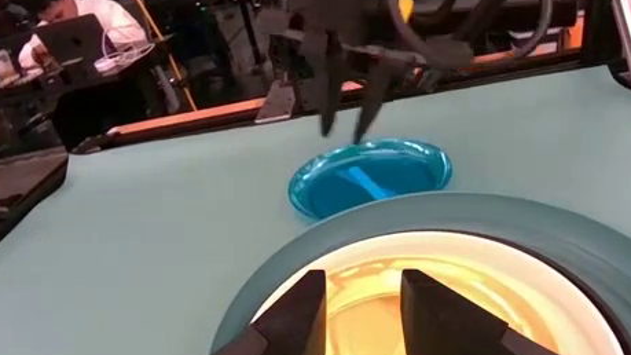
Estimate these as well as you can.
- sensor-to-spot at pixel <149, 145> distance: 676 millimetres
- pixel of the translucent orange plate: <369, 326>
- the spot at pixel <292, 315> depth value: 76 millimetres
